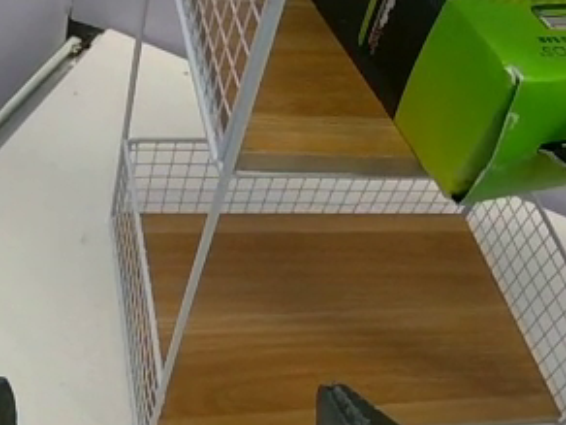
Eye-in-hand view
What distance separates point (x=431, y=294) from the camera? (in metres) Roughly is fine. 0.59 metres
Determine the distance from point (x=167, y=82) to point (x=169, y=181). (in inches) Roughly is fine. 7 inches
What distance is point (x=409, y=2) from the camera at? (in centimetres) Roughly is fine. 29 centimetres
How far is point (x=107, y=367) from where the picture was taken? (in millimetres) 481 millimetres
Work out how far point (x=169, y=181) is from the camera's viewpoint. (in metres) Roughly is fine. 0.56 metres
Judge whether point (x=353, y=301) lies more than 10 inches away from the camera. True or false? true
